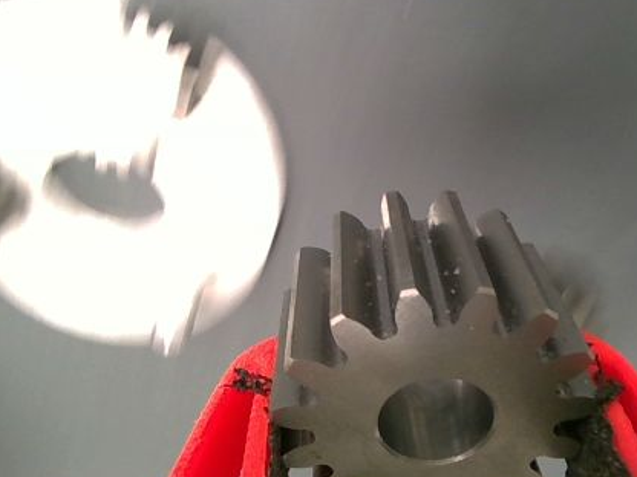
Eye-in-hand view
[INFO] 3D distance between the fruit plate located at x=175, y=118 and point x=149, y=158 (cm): can't see any fruit plate
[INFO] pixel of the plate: x=104, y=161
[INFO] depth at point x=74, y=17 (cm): 20.4
